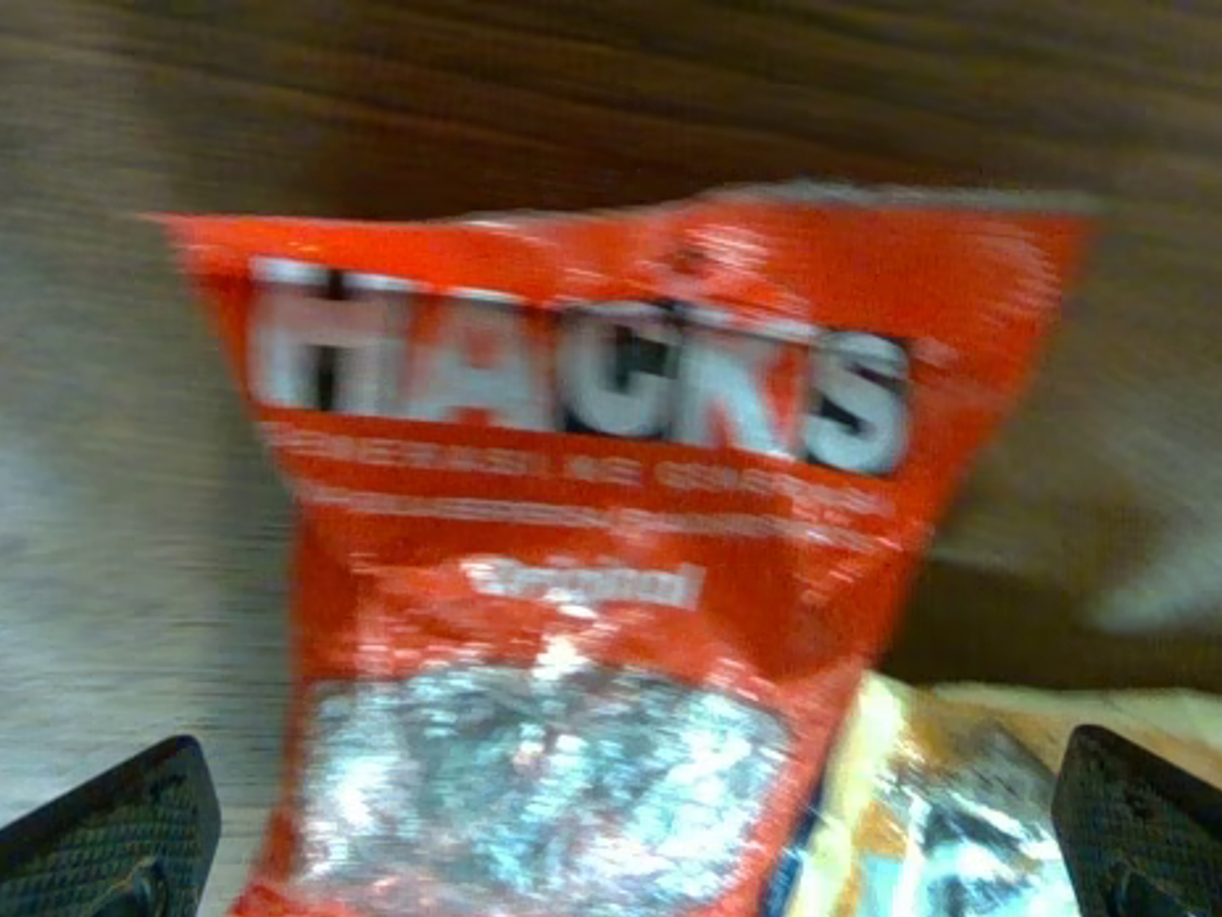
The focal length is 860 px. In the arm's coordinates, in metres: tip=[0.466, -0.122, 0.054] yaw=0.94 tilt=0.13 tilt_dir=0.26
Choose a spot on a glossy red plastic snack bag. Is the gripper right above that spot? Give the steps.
Glossy red plastic snack bag: at (630, 417)
Where the gripper would land: (613, 602)
Error right in the image ≈ 0.003 m
Error up in the image ≈ 0.027 m
Image right, in the arm's axes = (cos(yaw), sin(yaw)) = (cos(0.94), sin(0.94)) = (0.590, 0.808)
Image up, in the arm's axes = (-sin(yaw), cos(yaw)) = (-0.808, 0.590)
Move = error right × image right + error up × image up = 0.003 × (0.590, 0.808) + 0.027 × (-0.808, 0.590) = (-0.020, 0.018) m
Goal = tip + move = (0.466, -0.122) + (-0.020, 0.018) = (0.446, -0.104) m
Distance to move = √((-0.020)² + 0.018²) = 0.027 m
Lined up (within 0.02 m)? 0.027 ≥ 0.02, so no
